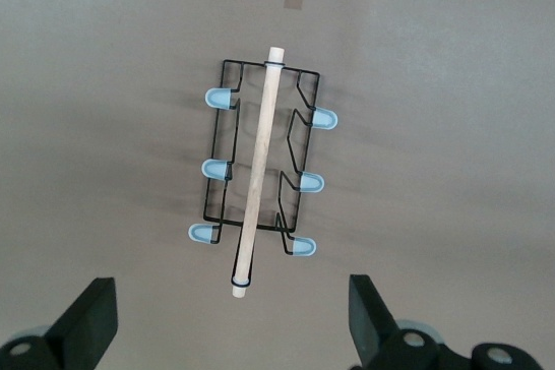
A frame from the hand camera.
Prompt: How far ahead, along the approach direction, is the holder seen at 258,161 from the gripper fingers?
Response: Around 23.8cm.

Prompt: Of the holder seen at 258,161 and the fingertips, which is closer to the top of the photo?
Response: The holder seen at 258,161.

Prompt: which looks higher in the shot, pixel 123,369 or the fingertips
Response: The fingertips.

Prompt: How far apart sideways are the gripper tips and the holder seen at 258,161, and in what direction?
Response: Right 0.9cm.

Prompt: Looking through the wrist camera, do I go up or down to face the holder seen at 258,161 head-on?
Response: Up.

